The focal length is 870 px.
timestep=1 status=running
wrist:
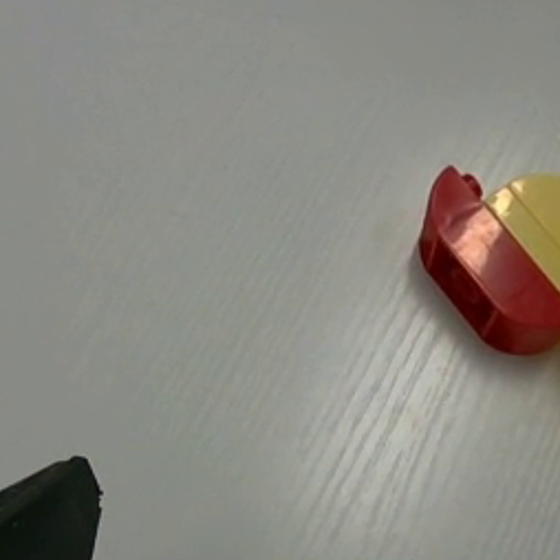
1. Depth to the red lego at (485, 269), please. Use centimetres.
26.3
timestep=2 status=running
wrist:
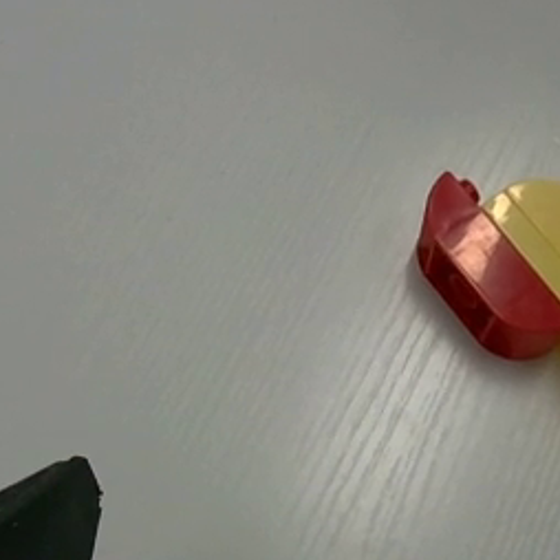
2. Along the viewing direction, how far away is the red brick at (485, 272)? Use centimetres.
26.4
